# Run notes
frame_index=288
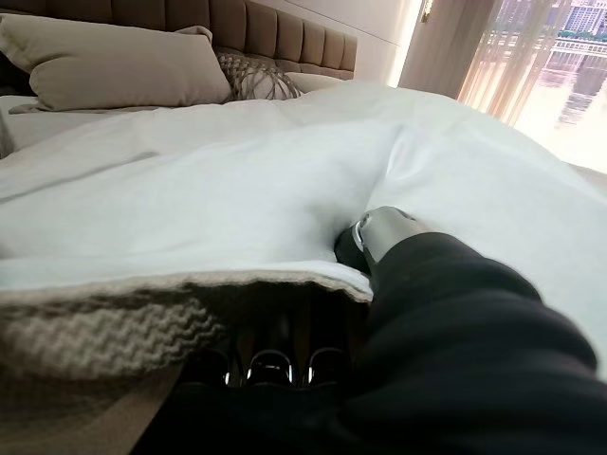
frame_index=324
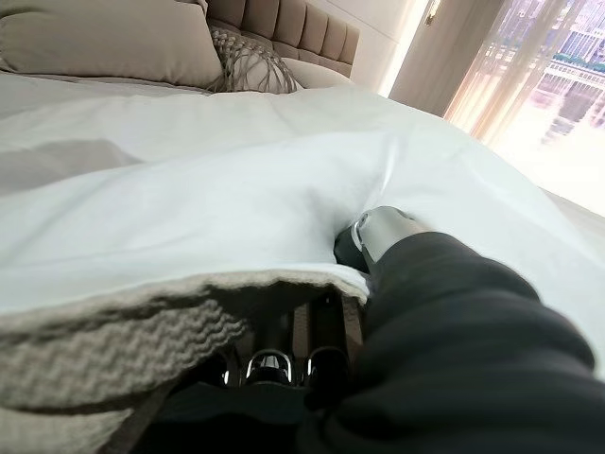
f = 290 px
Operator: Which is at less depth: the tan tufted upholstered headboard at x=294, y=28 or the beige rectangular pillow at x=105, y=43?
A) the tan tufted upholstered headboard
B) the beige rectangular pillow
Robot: B)
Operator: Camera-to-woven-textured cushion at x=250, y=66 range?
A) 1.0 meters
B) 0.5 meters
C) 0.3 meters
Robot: A)
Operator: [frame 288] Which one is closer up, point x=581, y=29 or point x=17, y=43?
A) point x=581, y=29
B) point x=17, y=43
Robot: B)
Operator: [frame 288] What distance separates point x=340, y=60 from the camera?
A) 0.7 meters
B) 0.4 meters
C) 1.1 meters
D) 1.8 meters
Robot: D)
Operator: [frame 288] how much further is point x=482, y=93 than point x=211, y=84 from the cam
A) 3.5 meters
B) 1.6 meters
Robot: B)
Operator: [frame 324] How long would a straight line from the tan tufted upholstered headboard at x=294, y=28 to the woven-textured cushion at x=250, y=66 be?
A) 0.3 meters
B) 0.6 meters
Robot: B)
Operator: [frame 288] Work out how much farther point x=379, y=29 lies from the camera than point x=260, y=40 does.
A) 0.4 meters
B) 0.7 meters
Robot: B)
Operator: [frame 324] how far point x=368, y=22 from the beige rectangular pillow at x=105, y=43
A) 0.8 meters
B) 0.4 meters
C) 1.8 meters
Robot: C)
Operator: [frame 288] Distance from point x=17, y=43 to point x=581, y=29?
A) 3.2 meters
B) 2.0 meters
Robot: A)
